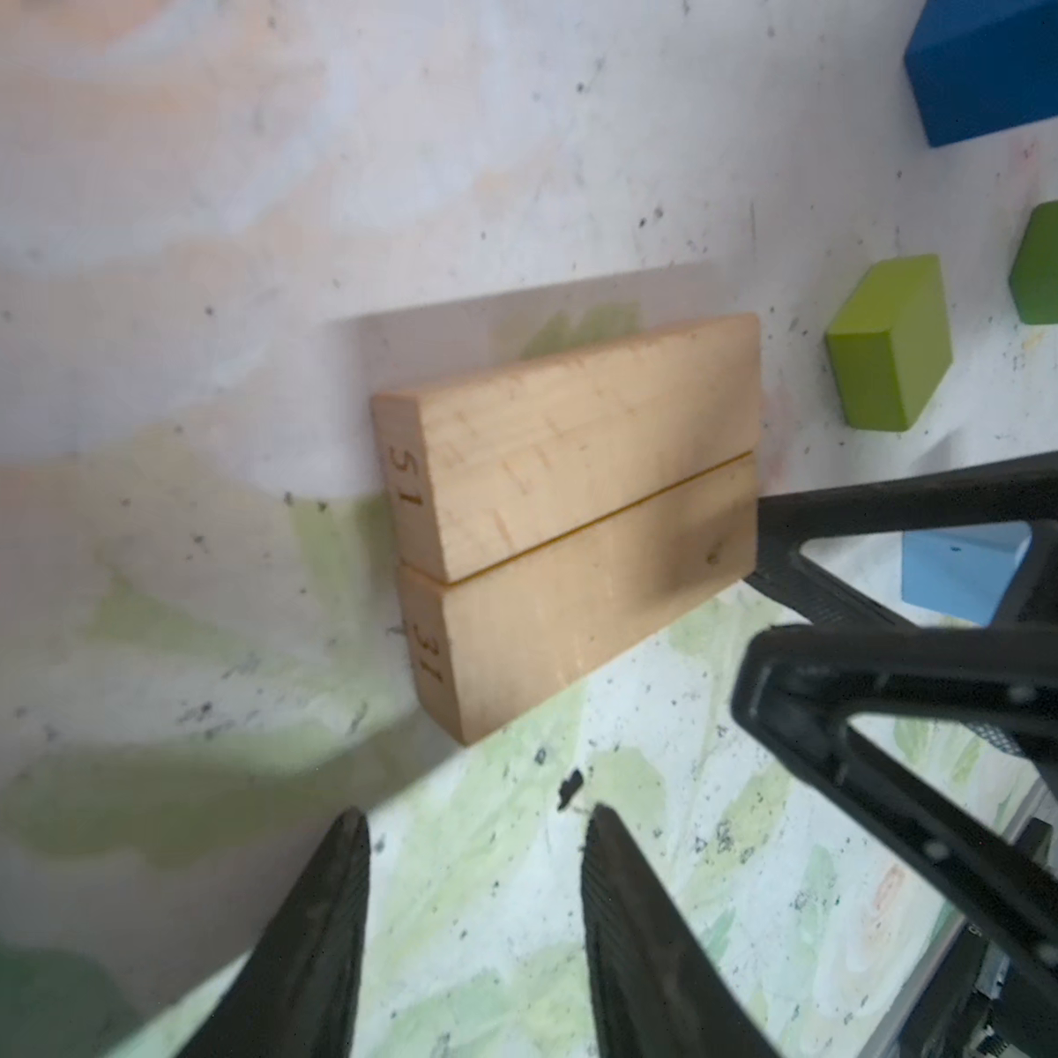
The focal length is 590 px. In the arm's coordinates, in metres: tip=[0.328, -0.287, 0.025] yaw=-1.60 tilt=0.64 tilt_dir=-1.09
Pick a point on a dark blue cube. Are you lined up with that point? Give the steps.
Dark blue cube: at (1002, 66)
Going straight down, the gripper lands at: (431, 805)
Error right in the image ≈ 0.150 m
Error up in the image ≈ 0.141 m
Image right, in the arm's axes = (cos(yaw), sin(yaw)) = (cos(-1.60), sin(-1.60)) = (-0.029, -1.000)
Image up, in the arm's axes = (-sin(yaw), cos(yaw)) = (1.000, -0.029)
Move = error right · image right + error up · image up = 0.150 · (-0.029, -1.000) + 0.141 · (1.000, -0.029) = (0.137, -0.154) m
Goal = tip + move = (0.328, -0.287) + (0.137, -0.154) = (0.465, -0.441) m
Length of the move = √(0.137² + (-0.154)²) = 0.206 m
Lined up (within 0.02 m)? 0.206 ≥ 0.02, so no
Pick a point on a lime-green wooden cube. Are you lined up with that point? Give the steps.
Lime-green wooden cube: at (890, 344)
Going straight down, the gripper lands at: (431, 805)
Error right in the image ≈ 0.119 m
Error up in the image ≈ 0.079 m
Image right, in the arm's axes = (cos(yaw), sin(yaw)) = (cos(-1.60), sin(-1.60)) = (-0.029, -1.000)
Image up, in the arm's axes = (-sin(yaw), cos(yaw)) = (1.000, -0.029)
Move = error right · image right + error up · image up = 0.119 · (-0.029, -1.000) + 0.079 · (1.000, -0.029) = (0.076, -0.121) m
Goal = tip + move = (0.328, -0.287) + (0.076, -0.121) = (0.404, -0.408) m
Length of the move = √(0.076² + (-0.121)²) = 0.143 m
Lined up (within 0.02 m)? 0.143 ≥ 0.02, so no
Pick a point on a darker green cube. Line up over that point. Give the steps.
Darker green cube: at (1049, 263)
Going straight down, the gripper lands at: (431, 805)
Error right in the image ≈ 0.246 m
Error up in the image ≈ 0.110 m
Image right, in the arm's axes = (cos(yaw), sin(yaw)) = (cos(-1.60), sin(-1.60)) = (-0.029, -1.000)
Image up, in the arm's axes = (-sin(yaw), cos(yaw)) = (1.000, -0.029)
Move = error right · image right + error up · image up = 0.246 · (-0.029, -1.000) + 0.110 · (1.000, -0.029) = (0.103, -0.249) m
Goal = tip + move = (0.328, -0.287) + (0.103, -0.249) = (0.431, -0.536) m
Length of the move = √(0.103² + (-0.249)²) = 0.269 m
Lined up already (within 0.02 m)? 0.269 ≥ 0.02, so no
